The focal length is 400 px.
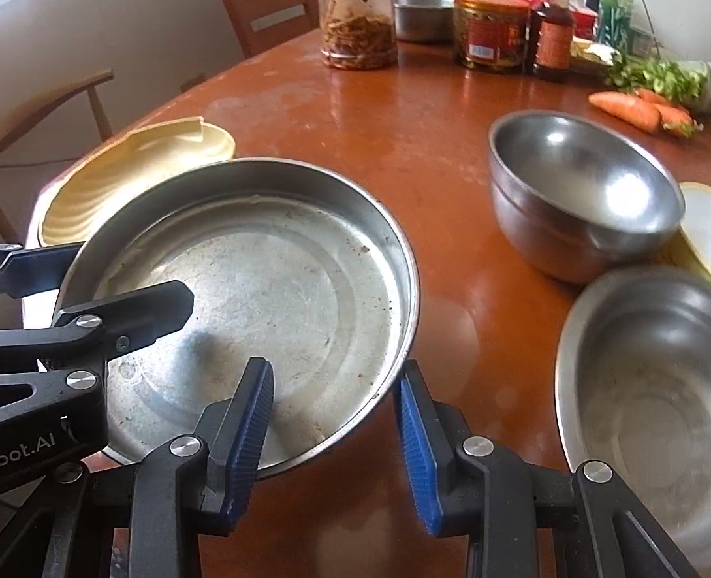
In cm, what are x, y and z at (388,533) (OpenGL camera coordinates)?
(1.3, -9.3, -13.3)

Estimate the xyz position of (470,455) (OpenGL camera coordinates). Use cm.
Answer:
(2.5, -3.6, -7.8)

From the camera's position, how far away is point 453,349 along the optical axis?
0.187 m

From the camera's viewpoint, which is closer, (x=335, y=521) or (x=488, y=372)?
(x=335, y=521)

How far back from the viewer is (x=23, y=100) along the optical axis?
656mm

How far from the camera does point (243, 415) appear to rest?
91mm

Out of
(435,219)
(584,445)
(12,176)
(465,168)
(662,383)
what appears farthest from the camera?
(12,176)

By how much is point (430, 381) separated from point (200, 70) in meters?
1.404

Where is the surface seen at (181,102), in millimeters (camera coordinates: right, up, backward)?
(-206, 220, -412)

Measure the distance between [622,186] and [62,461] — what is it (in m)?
0.281

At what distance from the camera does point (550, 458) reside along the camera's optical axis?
14.7 centimetres

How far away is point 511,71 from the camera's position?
43.4cm

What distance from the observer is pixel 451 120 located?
1.125ft

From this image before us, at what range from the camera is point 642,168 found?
193 millimetres

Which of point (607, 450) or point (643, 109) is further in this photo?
point (643, 109)

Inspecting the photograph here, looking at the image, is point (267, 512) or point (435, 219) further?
point (435, 219)

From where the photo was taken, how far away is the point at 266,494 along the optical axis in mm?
144

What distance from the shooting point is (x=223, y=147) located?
24.9 centimetres

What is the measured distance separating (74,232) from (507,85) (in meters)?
0.465

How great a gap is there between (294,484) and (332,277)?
0.086 meters

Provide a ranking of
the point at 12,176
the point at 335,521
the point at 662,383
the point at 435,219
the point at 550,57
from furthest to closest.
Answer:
the point at 12,176
the point at 550,57
the point at 435,219
the point at 662,383
the point at 335,521

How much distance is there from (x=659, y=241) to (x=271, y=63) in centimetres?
51.7

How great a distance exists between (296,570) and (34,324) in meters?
0.215
